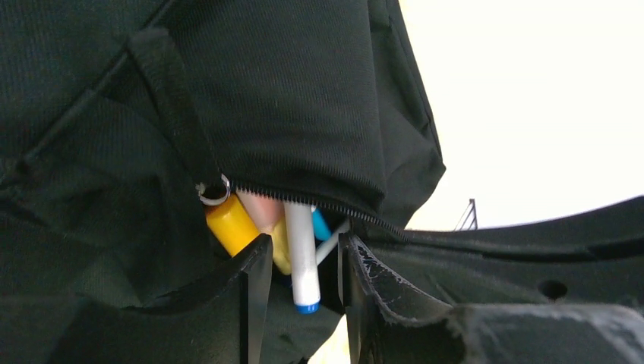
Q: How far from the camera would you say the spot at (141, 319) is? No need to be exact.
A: 4 cm
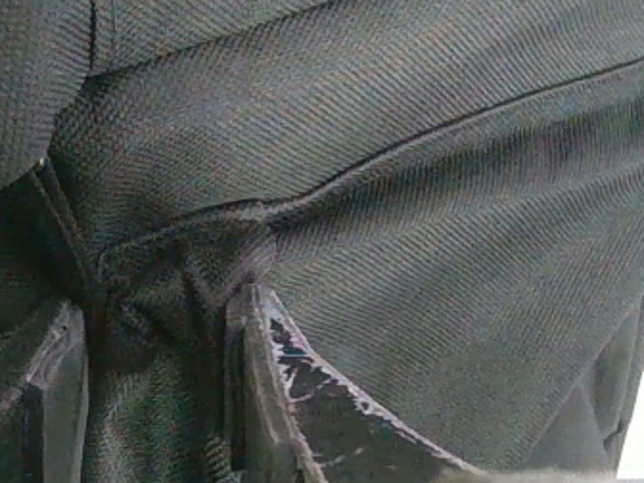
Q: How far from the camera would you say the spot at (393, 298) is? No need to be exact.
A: 17 cm
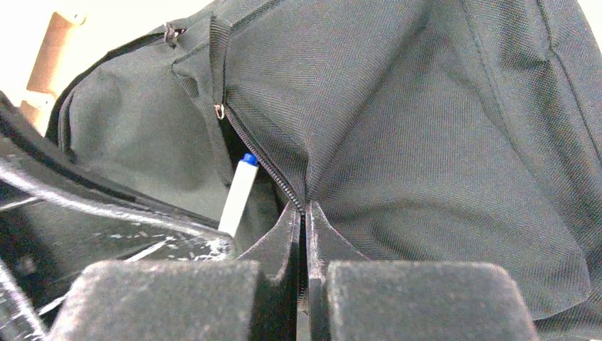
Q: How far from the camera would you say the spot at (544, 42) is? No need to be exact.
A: 22 cm
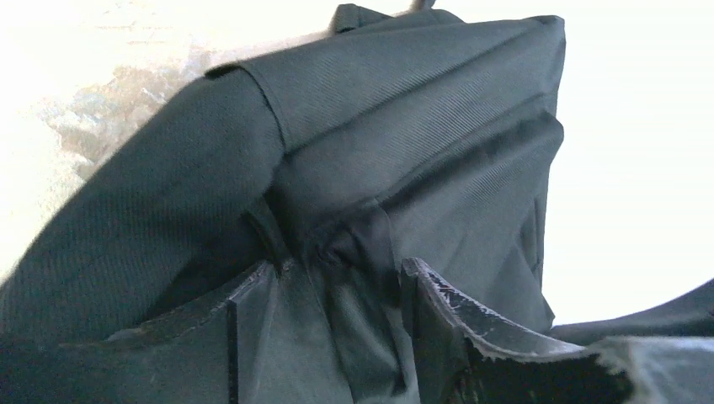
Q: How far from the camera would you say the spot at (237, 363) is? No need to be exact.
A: 10 cm
